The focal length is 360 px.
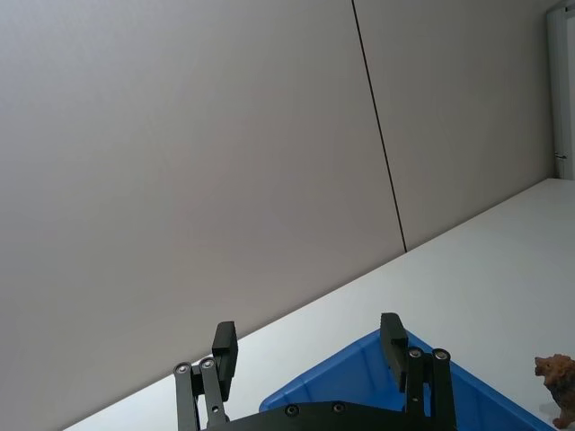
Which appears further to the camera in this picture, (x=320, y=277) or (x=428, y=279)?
(x=320, y=277)

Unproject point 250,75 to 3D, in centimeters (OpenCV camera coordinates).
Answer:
(-5.6, -19.4, 51.1)

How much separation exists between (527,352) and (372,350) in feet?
0.59

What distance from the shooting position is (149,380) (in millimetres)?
525

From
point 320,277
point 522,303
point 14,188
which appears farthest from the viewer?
point 320,277

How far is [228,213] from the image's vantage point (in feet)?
1.75

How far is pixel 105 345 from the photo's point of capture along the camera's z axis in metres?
0.49

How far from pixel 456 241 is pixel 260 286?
1.237 feet

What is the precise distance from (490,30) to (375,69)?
0.27 meters

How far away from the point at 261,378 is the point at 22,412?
0.32 meters

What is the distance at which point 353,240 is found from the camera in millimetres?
631

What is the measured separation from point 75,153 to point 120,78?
0.366 feet

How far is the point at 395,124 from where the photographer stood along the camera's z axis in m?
0.62

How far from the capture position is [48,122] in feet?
1.39

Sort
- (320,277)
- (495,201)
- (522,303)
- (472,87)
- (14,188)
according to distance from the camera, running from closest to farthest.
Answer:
(14,188) → (522,303) → (320,277) → (472,87) → (495,201)

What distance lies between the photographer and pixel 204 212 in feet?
1.70

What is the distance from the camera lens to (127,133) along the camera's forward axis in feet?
1.51

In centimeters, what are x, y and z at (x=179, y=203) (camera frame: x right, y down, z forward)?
(-15.5, -0.9, 50.1)

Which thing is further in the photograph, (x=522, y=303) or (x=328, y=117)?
(x=328, y=117)

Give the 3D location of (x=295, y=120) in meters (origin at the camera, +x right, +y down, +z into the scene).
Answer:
(0.010, -0.138, 0.549)

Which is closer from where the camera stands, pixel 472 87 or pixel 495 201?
pixel 472 87

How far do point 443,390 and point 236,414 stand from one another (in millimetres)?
363

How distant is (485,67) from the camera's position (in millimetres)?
675
